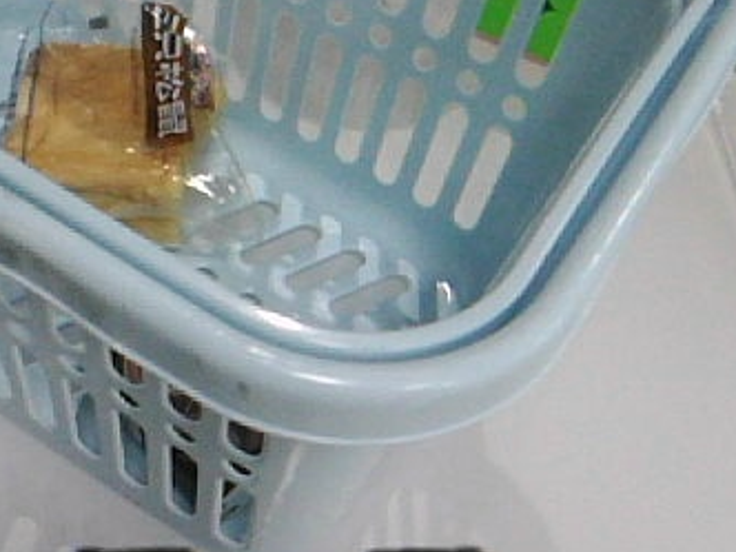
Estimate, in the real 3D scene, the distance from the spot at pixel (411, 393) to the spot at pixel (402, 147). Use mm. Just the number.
255
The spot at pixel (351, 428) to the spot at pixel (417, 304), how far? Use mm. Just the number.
237
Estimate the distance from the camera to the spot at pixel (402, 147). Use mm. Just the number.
458
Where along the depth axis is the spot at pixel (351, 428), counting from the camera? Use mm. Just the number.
220
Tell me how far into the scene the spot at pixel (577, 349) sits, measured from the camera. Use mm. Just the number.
467
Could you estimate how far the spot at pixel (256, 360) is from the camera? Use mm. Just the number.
211
